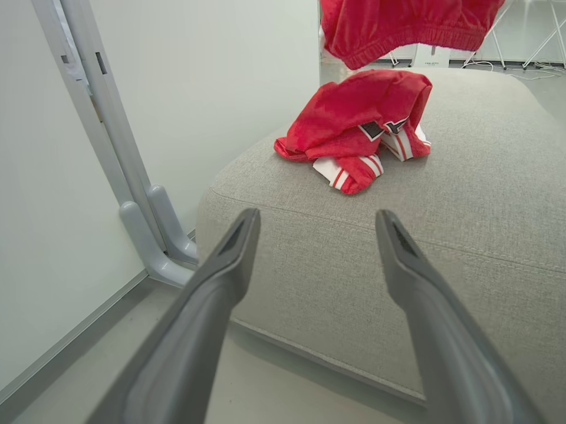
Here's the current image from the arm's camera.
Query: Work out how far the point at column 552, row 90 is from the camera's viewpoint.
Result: 180.3 centimetres.
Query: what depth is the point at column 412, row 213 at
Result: 28.7 centimetres.
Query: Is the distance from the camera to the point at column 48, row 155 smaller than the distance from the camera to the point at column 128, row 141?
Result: Yes.
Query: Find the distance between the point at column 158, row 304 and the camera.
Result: 64.9 centimetres.
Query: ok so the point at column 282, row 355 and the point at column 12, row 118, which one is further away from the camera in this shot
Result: The point at column 282, row 355.
